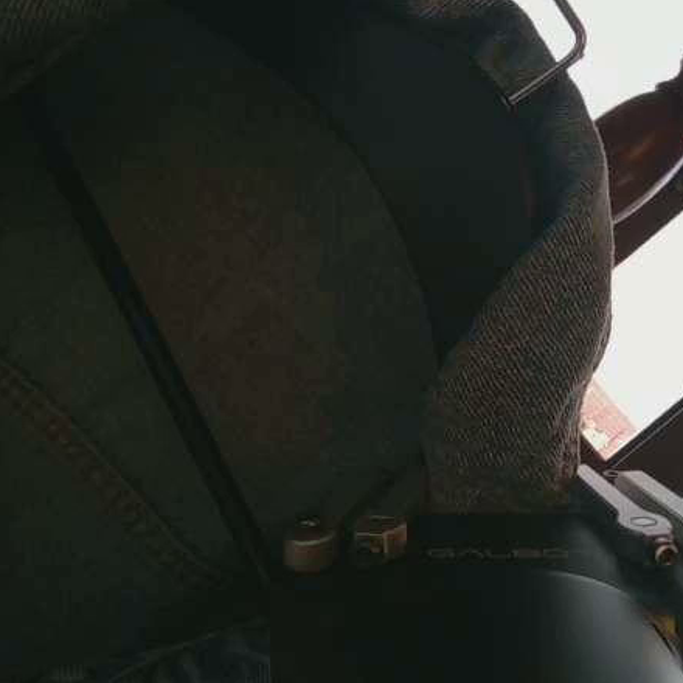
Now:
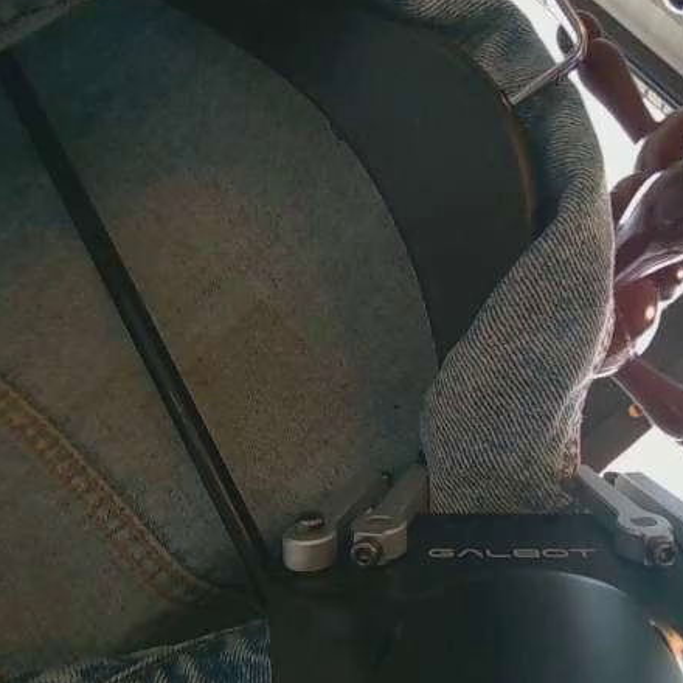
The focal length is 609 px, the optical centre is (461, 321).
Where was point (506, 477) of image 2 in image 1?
moved
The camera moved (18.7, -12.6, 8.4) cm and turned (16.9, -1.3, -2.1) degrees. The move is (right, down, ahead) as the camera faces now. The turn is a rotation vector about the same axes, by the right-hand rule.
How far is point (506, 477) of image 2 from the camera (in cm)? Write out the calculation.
In image 1: it moved, so can't triangulate
Estimated depth ≈ 11.8 cm
